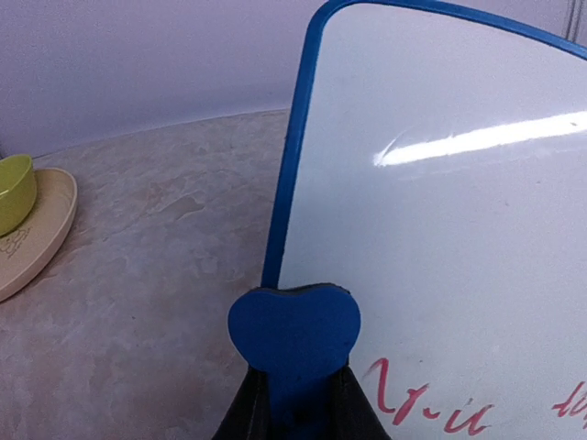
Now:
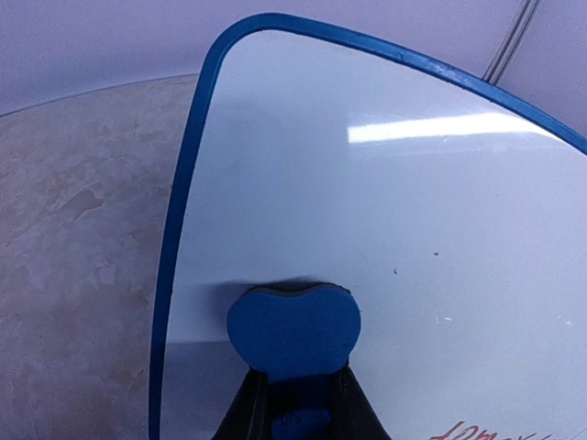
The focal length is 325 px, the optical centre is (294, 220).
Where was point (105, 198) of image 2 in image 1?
[205, 203]
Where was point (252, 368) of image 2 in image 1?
on the gripper
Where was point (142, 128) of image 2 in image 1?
[238, 150]
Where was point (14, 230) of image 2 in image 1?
[112, 228]
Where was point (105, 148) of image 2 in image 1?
[204, 164]
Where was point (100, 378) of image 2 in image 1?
[194, 357]
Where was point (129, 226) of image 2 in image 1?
[231, 226]
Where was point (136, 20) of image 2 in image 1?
[224, 59]
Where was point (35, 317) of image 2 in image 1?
[129, 301]
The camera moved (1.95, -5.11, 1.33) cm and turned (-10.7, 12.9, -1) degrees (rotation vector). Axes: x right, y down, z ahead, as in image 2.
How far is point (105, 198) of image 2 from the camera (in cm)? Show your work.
Same point in image 1: (205, 203)
Lens distortion: too large to triangulate
Depth by eye ~ 24.9 cm
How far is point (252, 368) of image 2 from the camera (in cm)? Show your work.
Same point in image 1: it moves with the camera, so can't triangulate
Depth by eye ~ 8.9 cm
